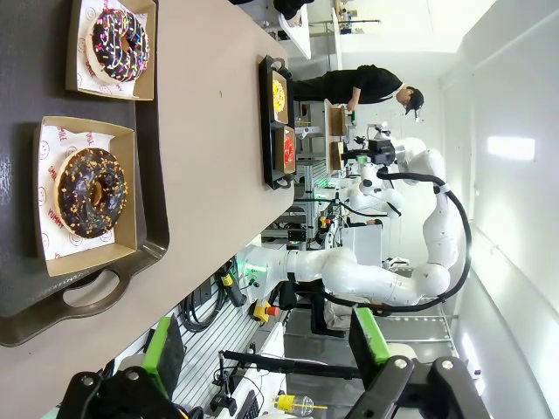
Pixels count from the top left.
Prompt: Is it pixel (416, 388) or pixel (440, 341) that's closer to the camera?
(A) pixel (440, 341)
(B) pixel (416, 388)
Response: B

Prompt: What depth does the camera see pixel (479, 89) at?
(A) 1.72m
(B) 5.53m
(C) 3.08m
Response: C

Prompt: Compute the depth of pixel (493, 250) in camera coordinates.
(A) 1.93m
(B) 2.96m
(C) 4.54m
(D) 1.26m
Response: B

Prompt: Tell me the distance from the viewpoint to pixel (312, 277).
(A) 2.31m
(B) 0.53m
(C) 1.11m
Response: C

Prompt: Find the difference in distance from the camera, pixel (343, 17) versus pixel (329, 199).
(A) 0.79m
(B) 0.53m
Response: A

